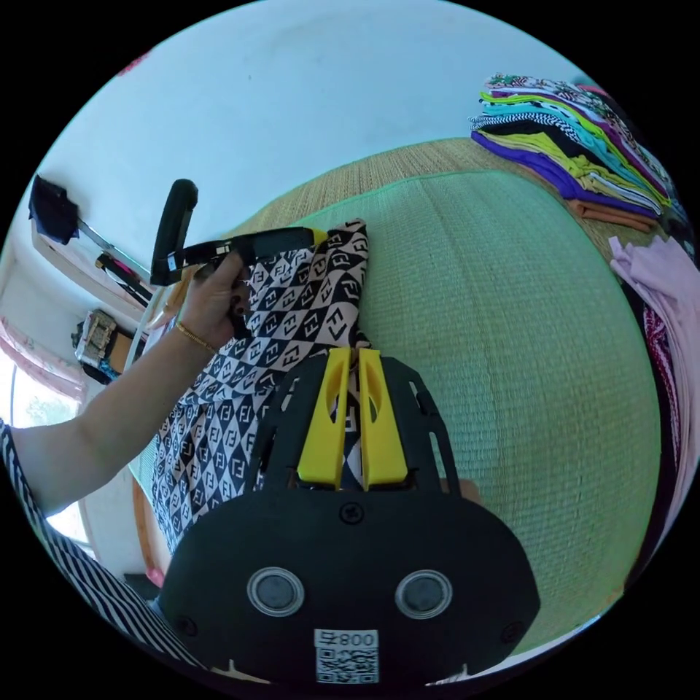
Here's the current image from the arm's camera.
range to the spot at (273, 218): 55.9 centimetres
which nearer the spot at (396, 179) or the spot at (526, 436): the spot at (526, 436)
the spot at (199, 470) depth estimate: 29.1 centimetres
estimated depth of the spot at (523, 310): 17.6 centimetres
lens-to-spot at (499, 468) distance: 14.0 centimetres
dist the spot at (499, 468) to the spot at (523, 310): 16.4 centimetres
lens-to-spot at (432, 209) distance: 28.2 centimetres
the spot at (199, 470) → the spot at (396, 179) length: 74.4 centimetres
